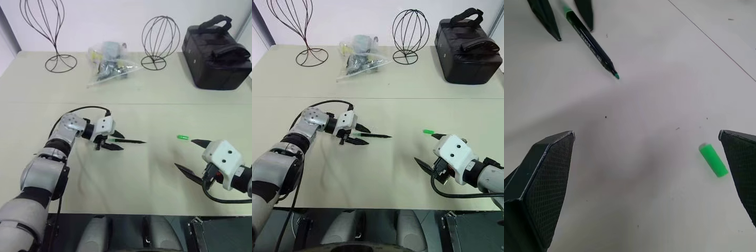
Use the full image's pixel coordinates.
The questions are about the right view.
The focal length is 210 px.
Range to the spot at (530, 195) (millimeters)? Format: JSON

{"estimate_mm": 58}

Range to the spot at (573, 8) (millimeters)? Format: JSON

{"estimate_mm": 272}

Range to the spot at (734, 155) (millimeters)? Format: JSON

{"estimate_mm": 94}

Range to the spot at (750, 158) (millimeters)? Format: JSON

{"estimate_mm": 81}

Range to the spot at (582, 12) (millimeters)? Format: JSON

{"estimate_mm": 248}

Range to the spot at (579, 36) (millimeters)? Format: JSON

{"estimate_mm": 253}

